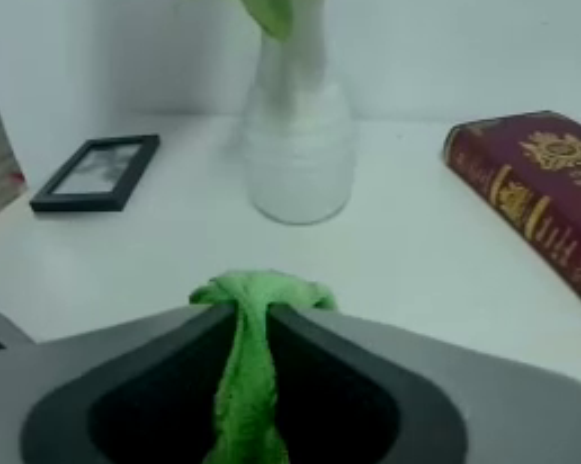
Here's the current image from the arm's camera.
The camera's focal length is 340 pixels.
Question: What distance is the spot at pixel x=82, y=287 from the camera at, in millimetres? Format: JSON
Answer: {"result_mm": 249}

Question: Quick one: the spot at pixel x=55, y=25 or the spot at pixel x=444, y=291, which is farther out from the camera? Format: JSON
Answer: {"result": "spot at pixel x=55, y=25"}

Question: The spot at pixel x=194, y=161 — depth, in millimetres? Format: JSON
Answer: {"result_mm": 392}

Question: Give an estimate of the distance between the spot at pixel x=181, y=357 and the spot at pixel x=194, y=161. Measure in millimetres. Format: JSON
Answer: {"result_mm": 342}

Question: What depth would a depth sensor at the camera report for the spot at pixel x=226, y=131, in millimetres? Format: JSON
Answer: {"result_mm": 448}

